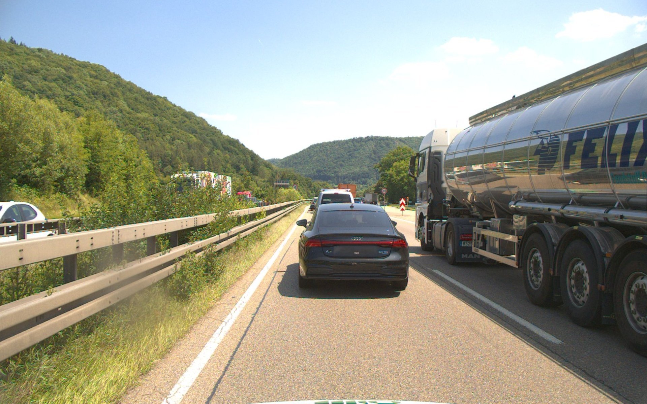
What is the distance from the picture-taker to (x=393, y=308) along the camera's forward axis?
7478 mm

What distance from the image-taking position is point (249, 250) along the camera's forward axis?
13291 mm

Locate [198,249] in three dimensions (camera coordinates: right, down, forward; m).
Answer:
(-2.25, 0.85, 9.41)

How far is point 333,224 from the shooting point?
333 inches

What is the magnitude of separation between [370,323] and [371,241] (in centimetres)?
193

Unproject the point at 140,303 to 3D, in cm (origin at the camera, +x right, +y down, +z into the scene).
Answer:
(-207, 110, 599)

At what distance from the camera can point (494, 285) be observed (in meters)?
9.53

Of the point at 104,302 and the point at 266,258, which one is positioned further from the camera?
the point at 266,258

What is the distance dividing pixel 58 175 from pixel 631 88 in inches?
2135

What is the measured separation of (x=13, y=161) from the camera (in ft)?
149

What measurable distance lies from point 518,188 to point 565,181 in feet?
6.10

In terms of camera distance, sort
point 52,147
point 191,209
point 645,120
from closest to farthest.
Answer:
point 645,120 → point 191,209 → point 52,147

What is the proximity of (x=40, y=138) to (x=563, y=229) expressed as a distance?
45659mm

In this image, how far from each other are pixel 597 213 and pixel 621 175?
620 mm

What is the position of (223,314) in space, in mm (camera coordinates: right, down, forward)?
(-1357, 1422, 7015)

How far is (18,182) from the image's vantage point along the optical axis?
1947 inches

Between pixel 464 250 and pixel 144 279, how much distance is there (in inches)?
305

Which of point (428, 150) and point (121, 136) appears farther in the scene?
point (121, 136)

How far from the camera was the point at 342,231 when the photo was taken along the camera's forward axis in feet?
27.2

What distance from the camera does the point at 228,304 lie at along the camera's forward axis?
7.71 meters

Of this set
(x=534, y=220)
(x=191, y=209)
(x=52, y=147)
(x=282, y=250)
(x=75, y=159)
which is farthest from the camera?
(x=75, y=159)

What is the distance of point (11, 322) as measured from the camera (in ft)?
11.7

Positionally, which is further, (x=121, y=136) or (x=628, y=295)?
(x=121, y=136)
